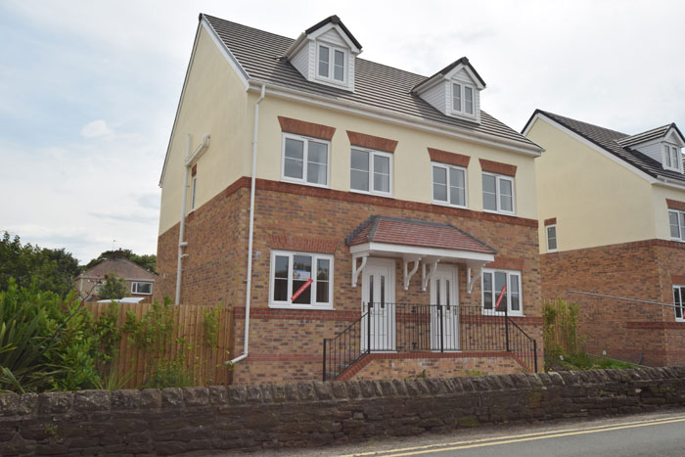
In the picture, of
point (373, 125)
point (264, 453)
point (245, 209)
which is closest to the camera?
point (264, 453)

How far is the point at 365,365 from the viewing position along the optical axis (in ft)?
37.7

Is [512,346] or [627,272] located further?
[627,272]

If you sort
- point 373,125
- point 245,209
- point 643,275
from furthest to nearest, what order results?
point 643,275
point 373,125
point 245,209

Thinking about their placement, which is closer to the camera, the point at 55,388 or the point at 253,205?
the point at 55,388

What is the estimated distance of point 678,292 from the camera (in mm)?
20156

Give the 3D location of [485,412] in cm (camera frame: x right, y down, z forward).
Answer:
(222, 285, 839)

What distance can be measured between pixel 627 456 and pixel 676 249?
53.2 feet

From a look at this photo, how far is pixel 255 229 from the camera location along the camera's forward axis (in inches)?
487

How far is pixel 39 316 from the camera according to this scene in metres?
7.28

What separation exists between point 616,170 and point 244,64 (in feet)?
50.3

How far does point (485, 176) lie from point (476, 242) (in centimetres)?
275

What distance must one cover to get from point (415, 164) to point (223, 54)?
6.08m

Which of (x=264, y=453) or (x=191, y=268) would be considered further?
(x=191, y=268)

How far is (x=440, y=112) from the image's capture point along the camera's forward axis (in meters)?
16.8

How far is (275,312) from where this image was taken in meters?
12.2

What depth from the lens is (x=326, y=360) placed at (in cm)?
1272

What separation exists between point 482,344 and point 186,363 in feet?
26.5

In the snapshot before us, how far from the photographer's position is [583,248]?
869 inches

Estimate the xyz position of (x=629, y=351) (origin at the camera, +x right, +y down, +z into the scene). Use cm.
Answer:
(1056, 454, 1995)

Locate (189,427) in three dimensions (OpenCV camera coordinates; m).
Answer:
(-1.84, 2.39, 6.52)

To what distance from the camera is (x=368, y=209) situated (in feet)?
45.8

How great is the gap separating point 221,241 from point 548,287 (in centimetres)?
1556
